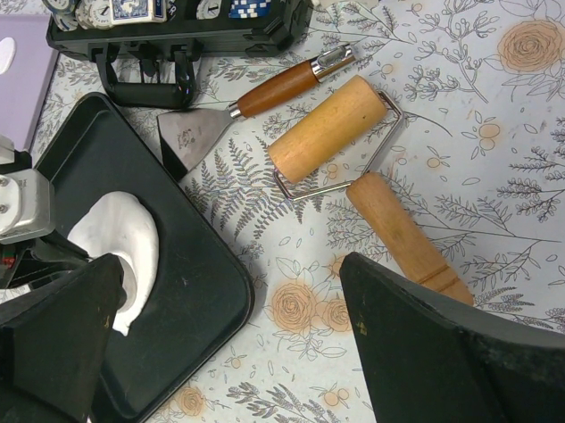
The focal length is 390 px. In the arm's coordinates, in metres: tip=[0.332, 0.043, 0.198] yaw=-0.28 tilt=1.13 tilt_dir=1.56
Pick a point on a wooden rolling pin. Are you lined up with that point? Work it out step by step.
Wooden rolling pin: pixel (351, 111)
Spot straight below the gripper: (350, 272)
Error right in the image ≈ 0.018 m
Error up in the image ≈ 0.120 m
Image right, in the arm's axes = (cos(yaw), sin(yaw)) = (cos(-0.28), sin(-0.28)) = (0.961, -0.276)
Image up, in the arm's axes = (-sin(yaw), cos(yaw)) = (0.276, 0.961)
Move = error right * image right + error up * image up = 0.018 * (0.961, -0.276) + 0.120 * (0.276, 0.961) = (0.050, 0.110) m
Target = tip + move = (0.332, 0.043) + (0.050, 0.110) = (0.382, 0.153) m
Length of the move = sqrt(0.050^2 + 0.110^2) = 0.121 m
Lined up (within 0.02 m)? 0.121 >= 0.02, so no
